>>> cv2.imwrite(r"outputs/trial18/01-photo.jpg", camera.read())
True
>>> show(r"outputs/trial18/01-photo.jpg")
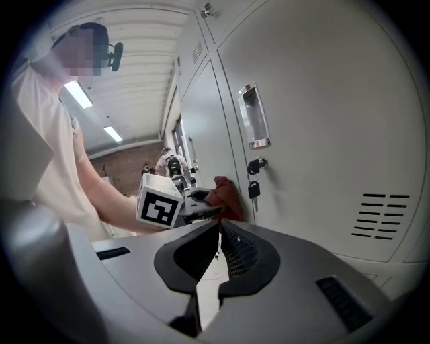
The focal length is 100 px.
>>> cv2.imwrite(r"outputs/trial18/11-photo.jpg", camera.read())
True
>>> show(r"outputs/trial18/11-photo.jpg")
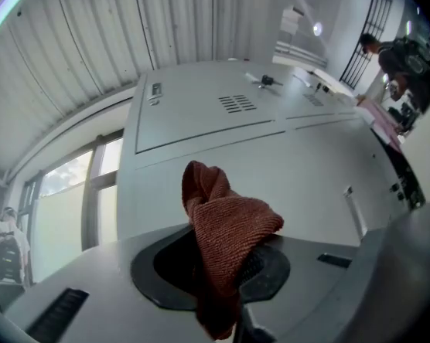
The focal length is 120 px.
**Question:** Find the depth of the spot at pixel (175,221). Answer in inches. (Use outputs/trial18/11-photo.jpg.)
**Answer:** I'd say 4.8 in.

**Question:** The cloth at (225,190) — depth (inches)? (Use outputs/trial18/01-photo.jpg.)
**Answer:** About 8.7 in.

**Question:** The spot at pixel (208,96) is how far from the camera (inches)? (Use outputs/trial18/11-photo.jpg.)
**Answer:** It's about 9.5 in away.

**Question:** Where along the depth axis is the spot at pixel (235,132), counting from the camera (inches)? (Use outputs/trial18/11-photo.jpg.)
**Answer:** It's roughly 7.4 in from the lens.

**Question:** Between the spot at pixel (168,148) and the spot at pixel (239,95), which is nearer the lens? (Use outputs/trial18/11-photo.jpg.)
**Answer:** The spot at pixel (168,148) is closer to the camera.

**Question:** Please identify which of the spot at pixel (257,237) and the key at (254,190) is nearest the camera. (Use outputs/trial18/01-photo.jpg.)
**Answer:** The spot at pixel (257,237) is nearer.

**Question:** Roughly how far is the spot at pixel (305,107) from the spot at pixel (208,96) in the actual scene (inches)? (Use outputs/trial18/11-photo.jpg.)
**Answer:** About 10.1 in, straight-line.

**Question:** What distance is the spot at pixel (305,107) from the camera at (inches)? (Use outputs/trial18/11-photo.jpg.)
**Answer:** It's 9.9 in away.

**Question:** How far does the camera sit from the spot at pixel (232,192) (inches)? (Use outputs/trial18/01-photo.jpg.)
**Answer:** About 8.8 in from the camera.

